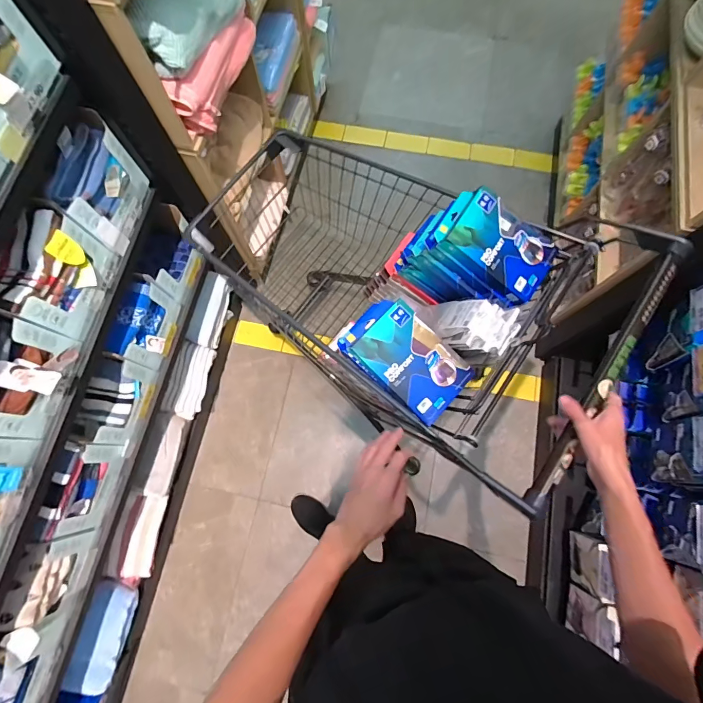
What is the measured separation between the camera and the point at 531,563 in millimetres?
1212

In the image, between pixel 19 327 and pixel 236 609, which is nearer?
pixel 19 327

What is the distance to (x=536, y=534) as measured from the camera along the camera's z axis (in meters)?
1.222

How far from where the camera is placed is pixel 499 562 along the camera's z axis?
4.120 feet

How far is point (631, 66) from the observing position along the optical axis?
124.7 centimetres

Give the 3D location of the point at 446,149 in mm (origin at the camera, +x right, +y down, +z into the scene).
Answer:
(439, -932, 1740)

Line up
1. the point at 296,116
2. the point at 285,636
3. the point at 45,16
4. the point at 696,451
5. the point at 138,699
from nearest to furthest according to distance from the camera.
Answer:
1. the point at 285,636
2. the point at 45,16
3. the point at 696,451
4. the point at 138,699
5. the point at 296,116

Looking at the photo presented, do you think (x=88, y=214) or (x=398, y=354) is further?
(x=88, y=214)

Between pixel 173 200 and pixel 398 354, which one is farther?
pixel 173 200

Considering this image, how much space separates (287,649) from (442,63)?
2.464 meters

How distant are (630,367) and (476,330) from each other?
27.21 inches

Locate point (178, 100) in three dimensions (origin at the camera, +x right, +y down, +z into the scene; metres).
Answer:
(-0.367, -0.529, 0.798)

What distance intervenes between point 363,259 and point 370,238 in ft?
0.278

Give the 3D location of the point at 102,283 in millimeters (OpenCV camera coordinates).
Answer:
(-522, -142, 791)

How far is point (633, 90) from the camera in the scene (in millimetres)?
1232

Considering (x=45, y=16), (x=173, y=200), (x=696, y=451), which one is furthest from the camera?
(x=173, y=200)

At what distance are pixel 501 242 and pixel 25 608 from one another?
45.74 inches

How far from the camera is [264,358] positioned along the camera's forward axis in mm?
1498

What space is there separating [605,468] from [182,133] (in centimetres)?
103.4

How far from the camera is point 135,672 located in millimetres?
1218

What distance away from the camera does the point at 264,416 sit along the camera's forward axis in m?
1.432

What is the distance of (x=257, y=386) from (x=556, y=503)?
1.116 meters

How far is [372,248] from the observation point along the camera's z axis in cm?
106.1
